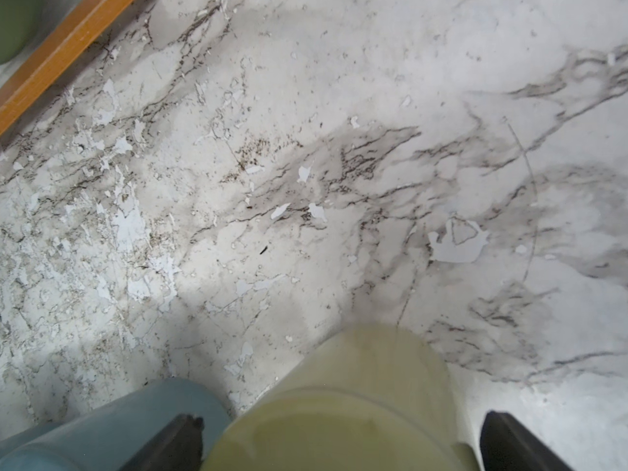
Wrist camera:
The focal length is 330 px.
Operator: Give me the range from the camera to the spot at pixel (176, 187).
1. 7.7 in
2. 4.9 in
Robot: 1
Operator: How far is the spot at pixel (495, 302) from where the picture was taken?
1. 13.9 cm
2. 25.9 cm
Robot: 1
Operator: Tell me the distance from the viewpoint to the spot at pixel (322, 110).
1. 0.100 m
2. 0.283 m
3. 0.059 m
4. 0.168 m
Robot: 4
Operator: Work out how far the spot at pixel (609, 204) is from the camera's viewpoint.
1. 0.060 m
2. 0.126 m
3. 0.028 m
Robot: 2
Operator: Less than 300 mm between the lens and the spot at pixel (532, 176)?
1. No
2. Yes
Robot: 2
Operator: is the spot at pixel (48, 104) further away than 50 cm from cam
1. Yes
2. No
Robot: 2
